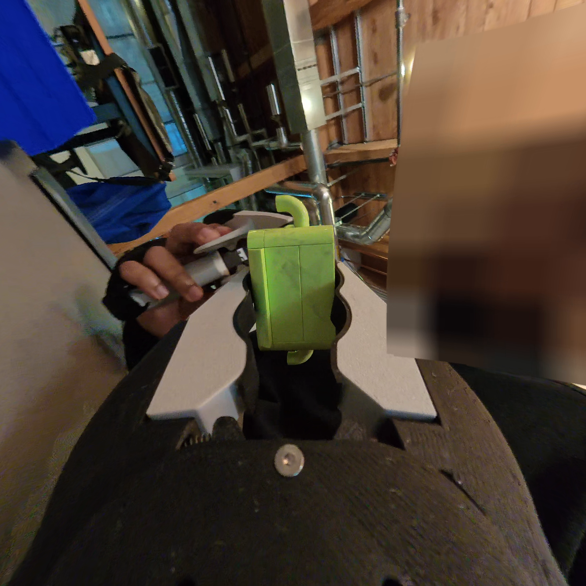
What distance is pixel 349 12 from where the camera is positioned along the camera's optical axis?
230.8 cm

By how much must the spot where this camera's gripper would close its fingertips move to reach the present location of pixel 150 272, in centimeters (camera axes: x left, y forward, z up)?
(11.5, 4.7, 0.2)

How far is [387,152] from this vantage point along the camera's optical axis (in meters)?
2.475

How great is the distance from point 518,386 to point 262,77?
14.469 ft

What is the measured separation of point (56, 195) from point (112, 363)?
0.306 metres

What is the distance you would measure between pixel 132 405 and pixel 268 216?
147mm

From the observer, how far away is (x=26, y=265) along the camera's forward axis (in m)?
0.178

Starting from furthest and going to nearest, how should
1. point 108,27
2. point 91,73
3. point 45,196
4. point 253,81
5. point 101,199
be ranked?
point 108,27
point 253,81
point 101,199
point 91,73
point 45,196

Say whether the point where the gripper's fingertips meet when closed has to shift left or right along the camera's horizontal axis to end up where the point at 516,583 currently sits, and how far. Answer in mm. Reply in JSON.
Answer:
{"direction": "right", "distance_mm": 33}

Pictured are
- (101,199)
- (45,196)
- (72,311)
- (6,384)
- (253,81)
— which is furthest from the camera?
(253,81)

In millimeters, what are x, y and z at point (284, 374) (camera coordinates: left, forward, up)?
(10, 299, -99)

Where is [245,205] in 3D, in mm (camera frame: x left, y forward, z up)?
(844, 4402, 1571)

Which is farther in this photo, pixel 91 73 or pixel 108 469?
pixel 91 73

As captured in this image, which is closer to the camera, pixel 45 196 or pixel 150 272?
pixel 150 272

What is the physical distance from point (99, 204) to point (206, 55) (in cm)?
354.0

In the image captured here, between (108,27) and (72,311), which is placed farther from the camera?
(108,27)

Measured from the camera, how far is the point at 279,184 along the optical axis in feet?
10.556

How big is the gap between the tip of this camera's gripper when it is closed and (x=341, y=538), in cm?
12.5

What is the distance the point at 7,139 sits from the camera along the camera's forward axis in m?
0.244

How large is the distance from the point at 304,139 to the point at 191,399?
3104 mm

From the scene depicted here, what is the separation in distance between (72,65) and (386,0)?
8.340 ft

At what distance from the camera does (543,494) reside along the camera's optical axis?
182mm

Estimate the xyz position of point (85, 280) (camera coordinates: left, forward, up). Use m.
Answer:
(0.233, 0.276, 0.014)

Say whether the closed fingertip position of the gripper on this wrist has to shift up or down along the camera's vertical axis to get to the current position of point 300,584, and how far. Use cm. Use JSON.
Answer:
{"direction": "down", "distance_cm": 5.8}

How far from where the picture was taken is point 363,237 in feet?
9.138

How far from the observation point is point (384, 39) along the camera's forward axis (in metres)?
2.308

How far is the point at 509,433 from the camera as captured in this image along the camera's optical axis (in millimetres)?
220
